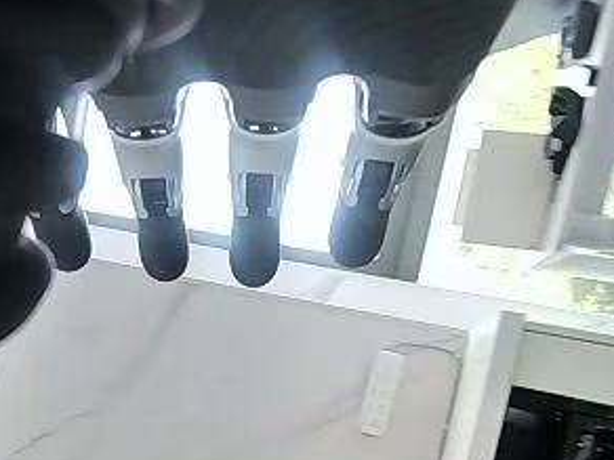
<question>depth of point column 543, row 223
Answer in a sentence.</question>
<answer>It's roughly 129.0 cm from the lens.</answer>
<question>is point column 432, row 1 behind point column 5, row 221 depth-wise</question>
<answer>yes</answer>
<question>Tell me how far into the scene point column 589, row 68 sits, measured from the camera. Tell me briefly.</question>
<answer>Somewhere near 122.5 cm.</answer>
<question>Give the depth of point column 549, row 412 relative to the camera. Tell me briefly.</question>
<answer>Around 110.8 cm.</answer>
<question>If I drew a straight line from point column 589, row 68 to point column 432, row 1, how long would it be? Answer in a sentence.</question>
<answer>That's roughly 125.2 cm.</answer>
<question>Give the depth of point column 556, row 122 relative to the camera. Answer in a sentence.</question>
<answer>The camera is 126.2 cm from point column 556, row 122.</answer>
